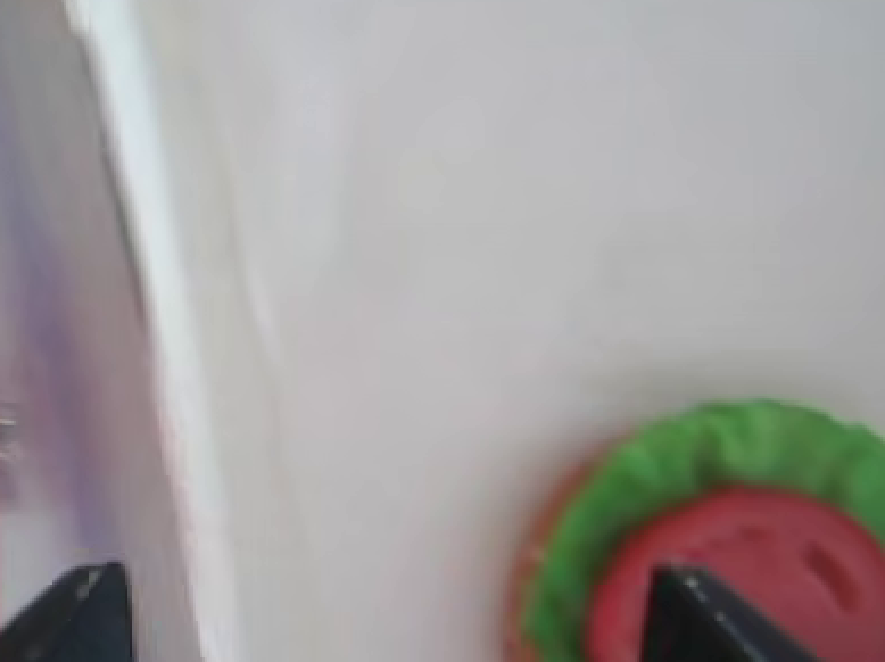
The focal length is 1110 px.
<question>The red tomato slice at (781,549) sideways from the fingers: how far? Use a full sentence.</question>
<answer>To line the gripper up with the red tomato slice at (781,549), it needs to move 102 millimeters to the right.</answer>
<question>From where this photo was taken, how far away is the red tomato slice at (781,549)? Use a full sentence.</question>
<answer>The camera sees the red tomato slice at (781,549) at a depth of 285 millimeters.</answer>
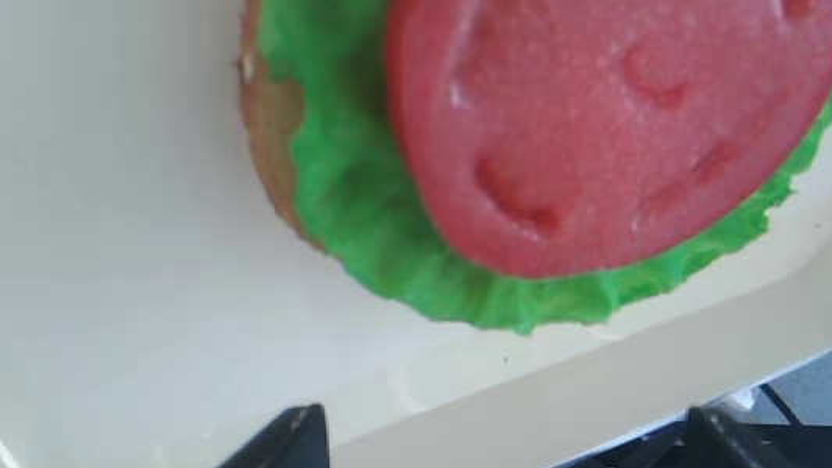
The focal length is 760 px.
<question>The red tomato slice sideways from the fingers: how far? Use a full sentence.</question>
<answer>To line the gripper up with the red tomato slice, it needs to move 13 millimeters to the right.</answer>
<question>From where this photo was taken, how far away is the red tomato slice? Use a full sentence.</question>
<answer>The camera sees the red tomato slice at a depth of 106 millimeters.</answer>
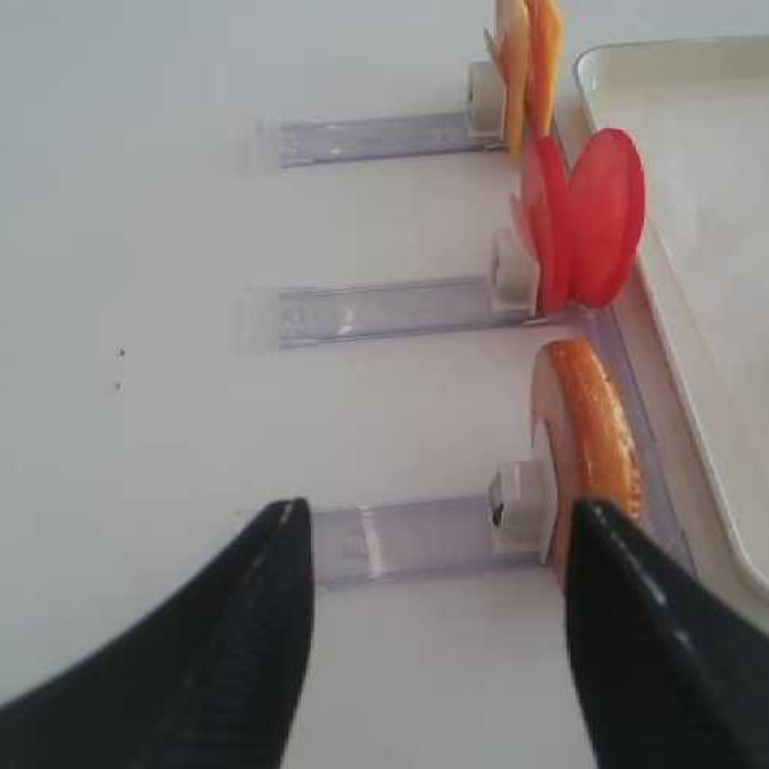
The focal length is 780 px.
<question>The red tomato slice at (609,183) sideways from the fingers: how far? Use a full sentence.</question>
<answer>To line the gripper up with the red tomato slice at (609,183), it needs to move 80 millimeters to the right.</answer>
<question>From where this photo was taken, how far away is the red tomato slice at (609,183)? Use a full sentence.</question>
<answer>The camera sees the red tomato slice at (609,183) at a depth of 354 millimeters.</answer>
